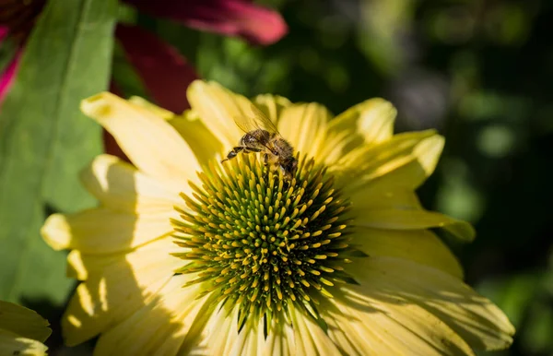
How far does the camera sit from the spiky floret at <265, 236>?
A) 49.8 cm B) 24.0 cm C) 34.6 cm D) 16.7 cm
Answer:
D)
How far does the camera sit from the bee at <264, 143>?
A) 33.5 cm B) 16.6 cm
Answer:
B)
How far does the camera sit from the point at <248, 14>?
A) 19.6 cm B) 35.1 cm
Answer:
A)
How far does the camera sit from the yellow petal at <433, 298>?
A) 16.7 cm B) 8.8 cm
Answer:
A)
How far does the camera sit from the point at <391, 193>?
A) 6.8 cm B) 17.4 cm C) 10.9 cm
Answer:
B)
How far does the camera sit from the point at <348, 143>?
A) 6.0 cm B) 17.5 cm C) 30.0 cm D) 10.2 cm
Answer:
B)
